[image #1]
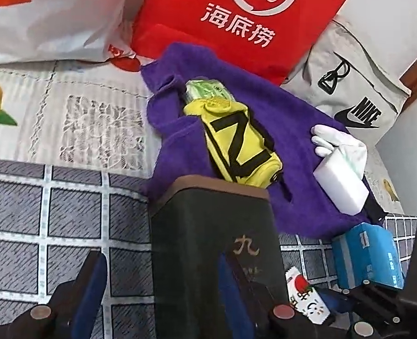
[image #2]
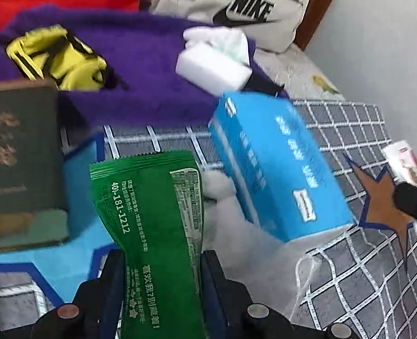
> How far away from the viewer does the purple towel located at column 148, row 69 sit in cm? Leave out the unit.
33.5
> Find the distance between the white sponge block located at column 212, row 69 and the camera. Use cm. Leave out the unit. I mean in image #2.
31.7
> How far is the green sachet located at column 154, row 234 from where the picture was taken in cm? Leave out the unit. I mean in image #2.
12.1
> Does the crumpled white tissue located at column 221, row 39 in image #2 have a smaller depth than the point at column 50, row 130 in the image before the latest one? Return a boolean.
false
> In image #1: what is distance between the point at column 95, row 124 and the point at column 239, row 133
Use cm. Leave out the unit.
13.9
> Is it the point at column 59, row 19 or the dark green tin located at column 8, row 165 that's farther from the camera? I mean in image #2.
point at column 59, row 19
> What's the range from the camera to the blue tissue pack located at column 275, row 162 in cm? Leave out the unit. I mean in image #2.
23.4
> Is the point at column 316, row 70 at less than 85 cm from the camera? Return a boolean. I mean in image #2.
true
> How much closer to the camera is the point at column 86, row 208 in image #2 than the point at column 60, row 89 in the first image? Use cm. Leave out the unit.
3.7
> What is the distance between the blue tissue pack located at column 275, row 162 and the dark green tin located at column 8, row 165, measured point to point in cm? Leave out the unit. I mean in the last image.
20.1
